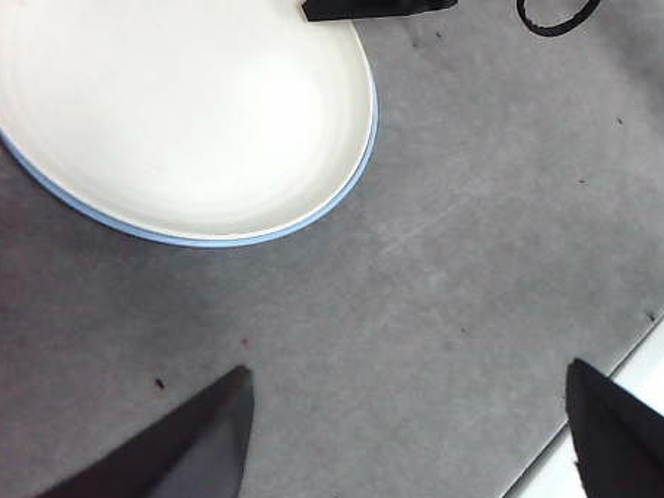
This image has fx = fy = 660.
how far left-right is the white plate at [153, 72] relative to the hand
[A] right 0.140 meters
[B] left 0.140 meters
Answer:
[B]
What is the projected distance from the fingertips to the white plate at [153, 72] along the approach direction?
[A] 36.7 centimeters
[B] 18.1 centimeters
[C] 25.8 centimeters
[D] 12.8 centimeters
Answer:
[C]
